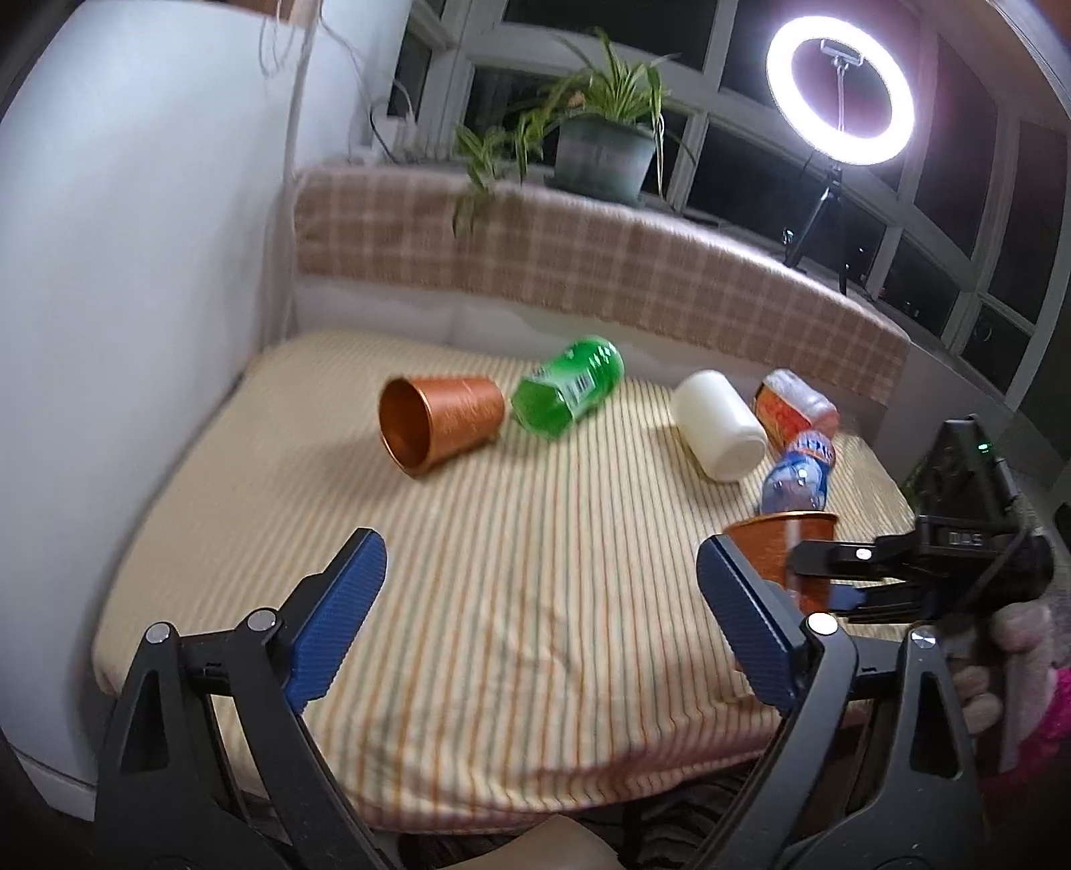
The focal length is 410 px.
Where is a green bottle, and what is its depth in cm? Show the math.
Location: (569, 395)
Edge pixels: (549, 361), (587, 415)
Apparent size = sqrt((587 - 549)^2 + (415 - 361)^2) = 66 px
True size: about 6.0 cm
Depth = focal length * true size / apparent size = 410 * 6.0 / 66 = 37.3 cm
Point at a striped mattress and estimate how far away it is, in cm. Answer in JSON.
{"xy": [536, 569], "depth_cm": 26.1}
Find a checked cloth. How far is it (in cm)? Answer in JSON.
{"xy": [569, 262], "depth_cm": 44.0}
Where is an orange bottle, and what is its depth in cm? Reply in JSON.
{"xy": [797, 409], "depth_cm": 40.9}
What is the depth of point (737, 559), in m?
0.09
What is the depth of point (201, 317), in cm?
30.0
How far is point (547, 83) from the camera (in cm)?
87.2
